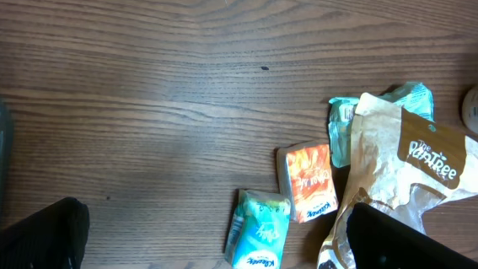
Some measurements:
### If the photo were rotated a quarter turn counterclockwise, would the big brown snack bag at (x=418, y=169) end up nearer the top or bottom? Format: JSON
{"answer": "top"}

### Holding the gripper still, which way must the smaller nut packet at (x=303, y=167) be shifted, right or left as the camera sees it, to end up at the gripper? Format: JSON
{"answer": "left"}

